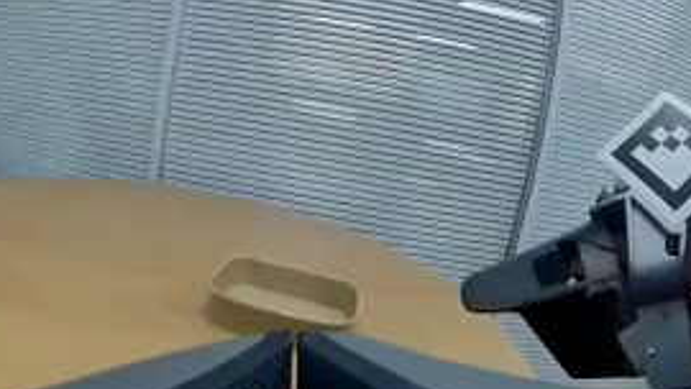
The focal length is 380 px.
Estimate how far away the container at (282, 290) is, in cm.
53.9
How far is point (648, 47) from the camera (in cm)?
104.5
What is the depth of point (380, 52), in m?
1.136
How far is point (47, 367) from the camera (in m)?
0.301
